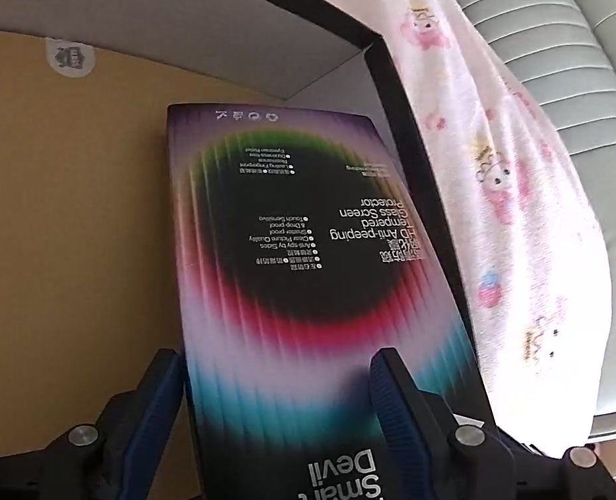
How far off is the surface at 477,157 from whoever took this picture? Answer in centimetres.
39.1cm.

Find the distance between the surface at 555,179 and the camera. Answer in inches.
15.8in.

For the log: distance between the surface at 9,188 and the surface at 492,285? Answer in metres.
0.379m.

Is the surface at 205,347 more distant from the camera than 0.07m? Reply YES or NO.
YES.

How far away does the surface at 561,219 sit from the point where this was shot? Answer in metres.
0.384m.

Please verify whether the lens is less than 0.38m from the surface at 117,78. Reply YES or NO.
YES.

